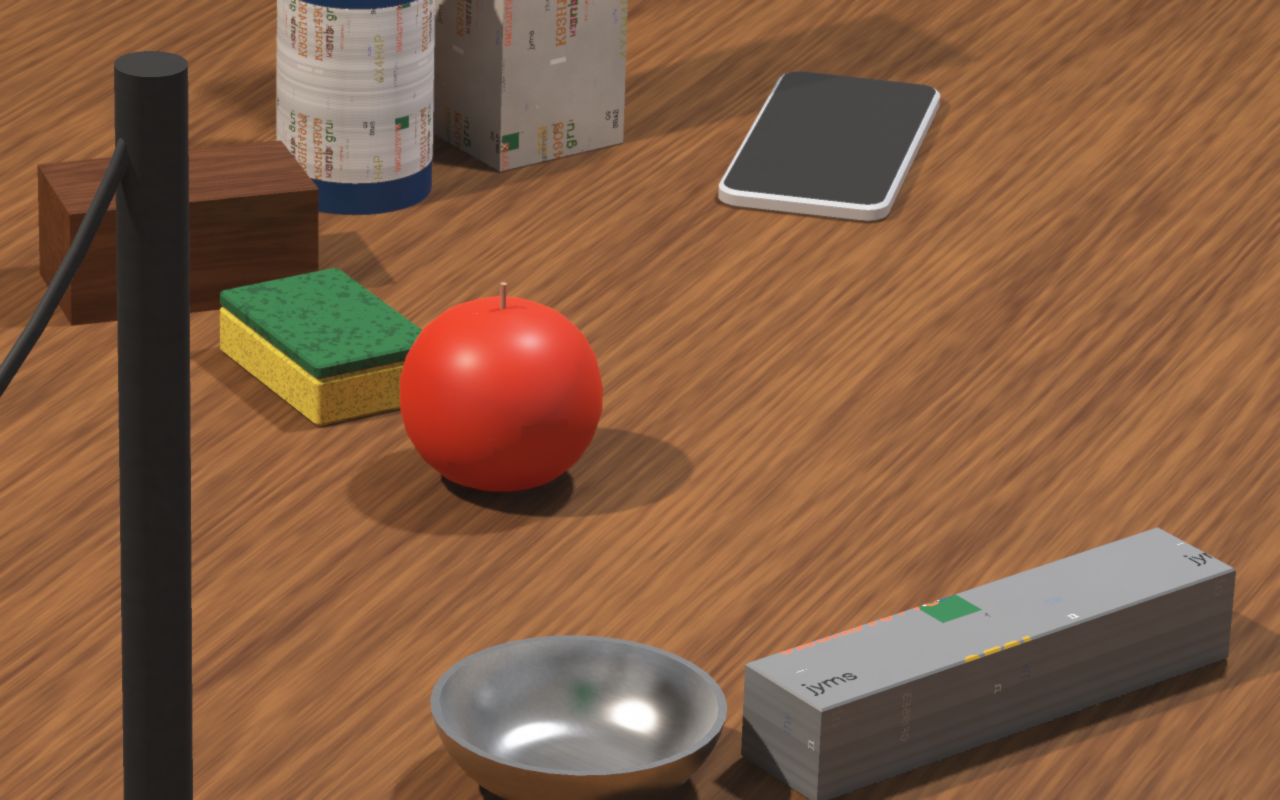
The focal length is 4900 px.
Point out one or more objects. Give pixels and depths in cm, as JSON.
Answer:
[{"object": "bowl", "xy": [578, 718], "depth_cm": 170.3}, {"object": "box", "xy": [985, 663], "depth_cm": 169.4}]

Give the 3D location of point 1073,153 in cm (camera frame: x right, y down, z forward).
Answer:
(19.7, -11.2, 222.5)

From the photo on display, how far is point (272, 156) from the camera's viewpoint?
6.751 feet

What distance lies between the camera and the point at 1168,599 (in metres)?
1.742

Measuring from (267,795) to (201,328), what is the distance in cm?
39.4

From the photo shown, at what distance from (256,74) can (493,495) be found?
1.515 feet

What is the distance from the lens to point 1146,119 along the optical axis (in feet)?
7.439

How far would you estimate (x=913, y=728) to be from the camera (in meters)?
1.683

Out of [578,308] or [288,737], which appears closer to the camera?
[288,737]

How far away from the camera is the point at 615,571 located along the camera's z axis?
182.4 cm

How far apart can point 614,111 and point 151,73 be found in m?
0.843

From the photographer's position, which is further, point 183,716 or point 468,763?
point 468,763

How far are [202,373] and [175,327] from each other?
569mm

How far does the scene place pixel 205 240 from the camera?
2018 mm

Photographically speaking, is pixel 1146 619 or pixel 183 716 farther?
pixel 1146 619

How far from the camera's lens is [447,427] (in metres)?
1.847

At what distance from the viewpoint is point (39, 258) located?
81.05 inches

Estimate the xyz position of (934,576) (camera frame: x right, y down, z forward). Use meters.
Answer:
(0.110, 0.066, 1.829)
